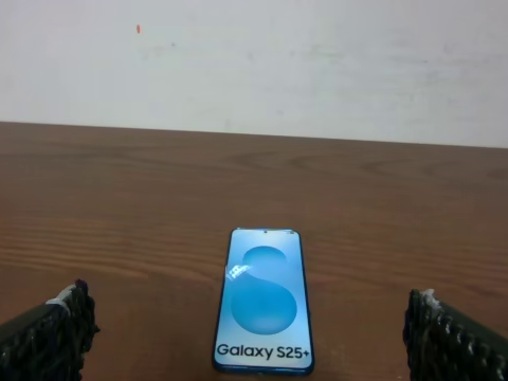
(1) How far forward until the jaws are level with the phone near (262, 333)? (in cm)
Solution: approximately 11.9cm
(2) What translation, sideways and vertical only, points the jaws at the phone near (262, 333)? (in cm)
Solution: 0.9cm to the right, then 14.4cm down
